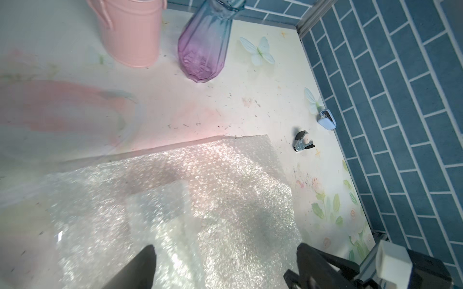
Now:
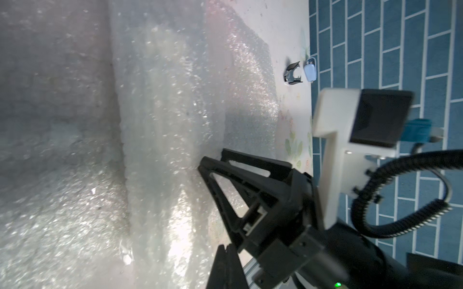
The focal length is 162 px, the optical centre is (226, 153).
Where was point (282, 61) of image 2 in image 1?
[288, 134]
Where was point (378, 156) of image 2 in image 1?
moved
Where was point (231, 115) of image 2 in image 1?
[242, 218]
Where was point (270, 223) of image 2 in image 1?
out of view
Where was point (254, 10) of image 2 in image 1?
[247, 119]
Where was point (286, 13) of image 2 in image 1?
[282, 92]
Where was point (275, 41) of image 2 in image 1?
[275, 124]
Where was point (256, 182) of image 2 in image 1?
moved
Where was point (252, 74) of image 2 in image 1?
[254, 173]
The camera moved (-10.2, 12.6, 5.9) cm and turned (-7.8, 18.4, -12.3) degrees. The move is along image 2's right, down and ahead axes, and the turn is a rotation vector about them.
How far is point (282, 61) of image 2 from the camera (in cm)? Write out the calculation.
Same point in image 1: (288, 134)
Lens distortion: small, but non-square pixels can throw off triangulation
Depth ≈ 39.6 cm
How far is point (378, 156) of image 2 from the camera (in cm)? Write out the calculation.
Same point in image 1: it moved, so can't triangulate
Depth ≈ 9.7 cm
